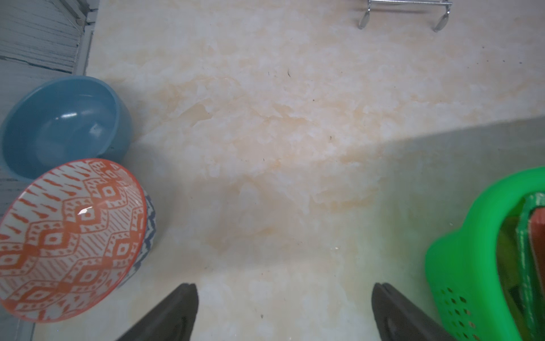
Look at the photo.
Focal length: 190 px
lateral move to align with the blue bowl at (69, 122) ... Left 23.9 centimetres.
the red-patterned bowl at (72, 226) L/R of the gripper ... Left.
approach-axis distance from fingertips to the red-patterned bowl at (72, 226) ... 7.8 centimetres.
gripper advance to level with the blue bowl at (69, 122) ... 15.9 centimetres.
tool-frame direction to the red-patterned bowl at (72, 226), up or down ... Down.
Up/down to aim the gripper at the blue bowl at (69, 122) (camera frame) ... Up.
